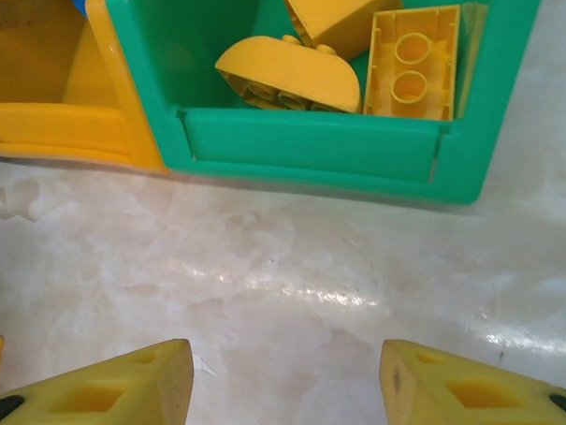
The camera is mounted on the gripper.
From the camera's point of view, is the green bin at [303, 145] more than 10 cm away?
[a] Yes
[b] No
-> a
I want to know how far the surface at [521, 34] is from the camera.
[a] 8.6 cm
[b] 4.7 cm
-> a
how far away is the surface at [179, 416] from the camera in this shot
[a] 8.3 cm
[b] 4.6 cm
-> a
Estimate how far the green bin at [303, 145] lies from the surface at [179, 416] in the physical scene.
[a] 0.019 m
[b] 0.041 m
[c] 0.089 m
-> c
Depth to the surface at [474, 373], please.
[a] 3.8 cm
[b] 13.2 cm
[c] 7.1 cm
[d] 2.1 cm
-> c
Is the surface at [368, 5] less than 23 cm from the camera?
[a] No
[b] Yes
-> b
